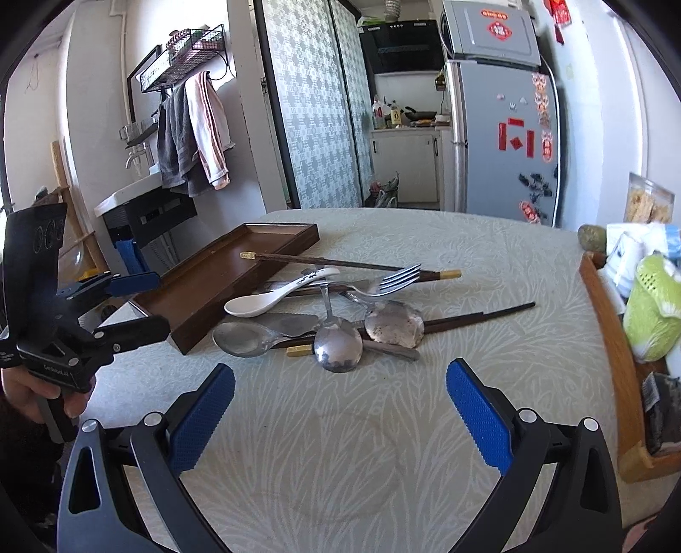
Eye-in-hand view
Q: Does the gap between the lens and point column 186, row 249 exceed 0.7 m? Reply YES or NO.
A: YES
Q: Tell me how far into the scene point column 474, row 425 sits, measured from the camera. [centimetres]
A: 7.6 cm
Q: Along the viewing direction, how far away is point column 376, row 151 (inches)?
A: 79.0 in
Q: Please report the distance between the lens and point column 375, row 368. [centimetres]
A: 19.5 cm
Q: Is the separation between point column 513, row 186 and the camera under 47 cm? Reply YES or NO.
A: NO
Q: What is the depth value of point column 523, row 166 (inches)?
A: 25.7 in
